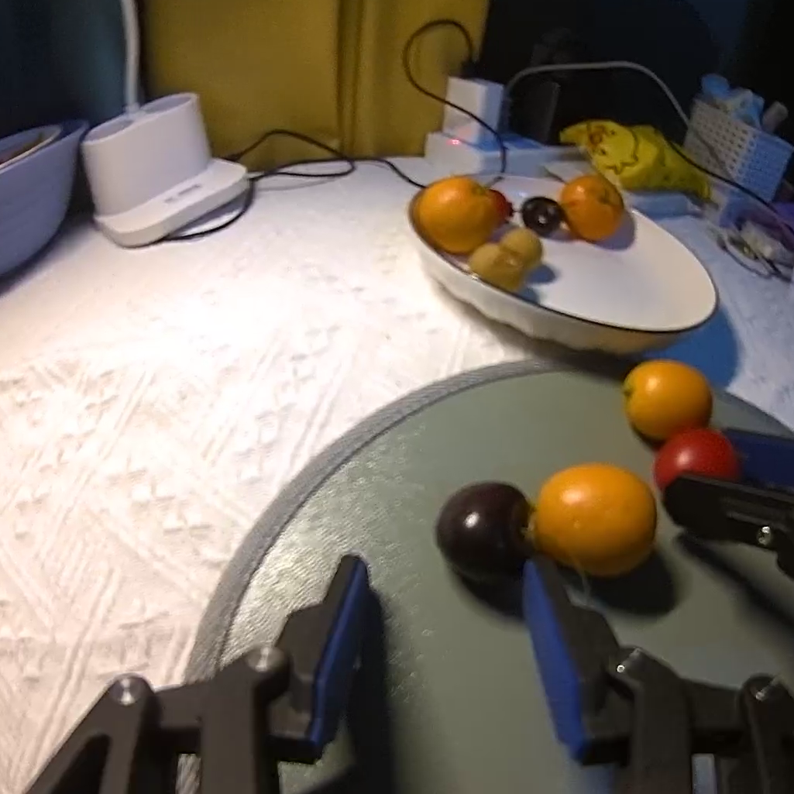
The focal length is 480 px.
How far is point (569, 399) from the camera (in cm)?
19.1
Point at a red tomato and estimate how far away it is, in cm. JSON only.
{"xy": [695, 455], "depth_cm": 14.7}
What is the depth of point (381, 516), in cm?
14.7
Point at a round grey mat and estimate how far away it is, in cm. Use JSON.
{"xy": [369, 728], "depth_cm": 10.7}
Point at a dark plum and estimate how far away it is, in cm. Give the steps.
Pixel: (486, 531)
Edges: (481, 482), (484, 583)
Size in the image = sqrt((484 - 481)**2 + (583 - 482)**2) = 101 px
True size ~ 2.7 cm
Depth = focal length * true size / size in the image = 480 * 2.7 / 101 = 12.8 cm
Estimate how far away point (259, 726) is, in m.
0.06
